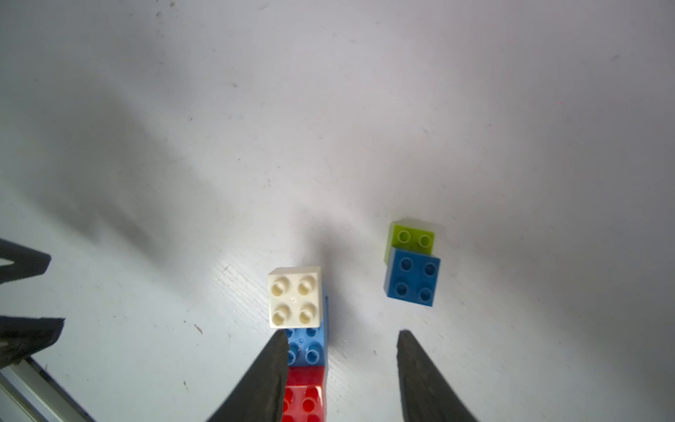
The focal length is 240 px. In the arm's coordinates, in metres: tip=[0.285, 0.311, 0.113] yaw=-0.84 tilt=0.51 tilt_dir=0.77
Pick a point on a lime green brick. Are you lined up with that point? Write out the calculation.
Lime green brick: at (411, 239)
Going straight down, the gripper lands at: (341, 279)
Gap right in the picture: about 0.053 m
Gap up in the picture: about 0.034 m
Picture right, in the arm's axes = (cos(yaw), sin(yaw)) = (cos(-0.84), sin(-0.84)) = (0.667, -0.745)
Picture up, in the arm's axes = (-sin(yaw), cos(yaw)) = (0.745, 0.667)
Move = gap right * picture right + gap up * picture up = 0.053 * (0.667, -0.745) + 0.034 * (0.745, 0.667) = (0.061, -0.017) m
New position = tip + move = (0.285, 0.311) + (0.061, -0.017) = (0.346, 0.294) m
Length of the move = sqrt(0.061^2 + (-0.017)^2) = 0.063 m
Lined up (within 0.02 m)? 0.063 >= 0.02, so no
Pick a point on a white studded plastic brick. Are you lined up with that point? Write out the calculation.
White studded plastic brick: at (294, 285)
Going straight down, the gripper lands at: (341, 279)
Gap right in the picture: about -0.028 m
Gap up in the picture: about 0.010 m (as if seen from straight overhead; perspective puts the point's pixel below the landing spot)
Picture right, in the arm's axes = (cos(yaw), sin(yaw)) = (cos(-0.84), sin(-0.84)) = (0.667, -0.745)
Picture up, in the arm's axes = (-sin(yaw), cos(yaw)) = (0.745, 0.667)
Move = gap right * picture right + gap up * picture up = -0.028 * (0.667, -0.745) + 0.010 * (0.745, 0.667) = (-0.011, 0.028) m
New position = tip + move = (0.285, 0.311) + (-0.011, 0.028) = (0.274, 0.339) m
Length of the move = sqrt((-0.011)^2 + 0.028^2) = 0.030 m
Lined up (within 0.02 m)? 0.030 >= 0.02, so no
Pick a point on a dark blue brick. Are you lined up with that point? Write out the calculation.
Dark blue brick: at (411, 268)
Going straight down, the gripper lands at: (341, 279)
Gap right in the picture: about 0.048 m
Gap up in the picture: about 0.017 m
Picture right, in the arm's axes = (cos(yaw), sin(yaw)) = (cos(-0.84), sin(-0.84)) = (0.667, -0.745)
Picture up, in the arm's axes = (-sin(yaw), cos(yaw)) = (0.745, 0.667)
Move = gap right * picture right + gap up * picture up = 0.048 * (0.667, -0.745) + 0.017 * (0.745, 0.667) = (0.045, -0.024) m
New position = tip + move = (0.285, 0.311) + (0.045, -0.024) = (0.330, 0.287) m
Length of the move = sqrt(0.045^2 + (-0.024)^2) = 0.051 m
Lined up (within 0.02 m)? 0.051 >= 0.02, so no
